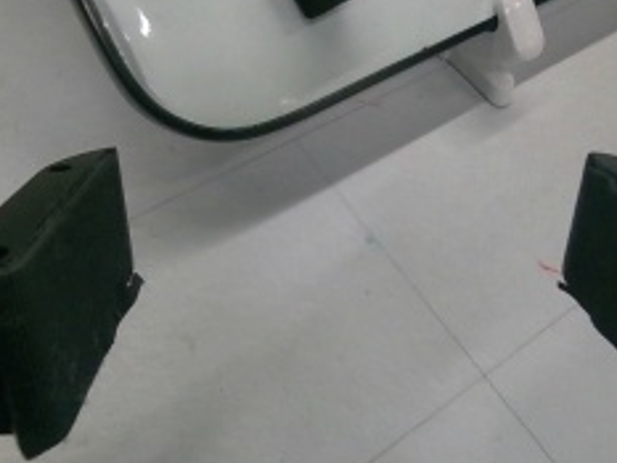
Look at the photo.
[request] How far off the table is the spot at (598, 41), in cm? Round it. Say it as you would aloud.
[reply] Zero centimetres
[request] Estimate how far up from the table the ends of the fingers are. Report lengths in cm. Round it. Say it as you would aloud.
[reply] Six centimetres
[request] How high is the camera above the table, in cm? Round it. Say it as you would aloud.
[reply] Fifteen centimetres
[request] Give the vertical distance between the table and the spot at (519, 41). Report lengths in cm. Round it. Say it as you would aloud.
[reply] Three centimetres
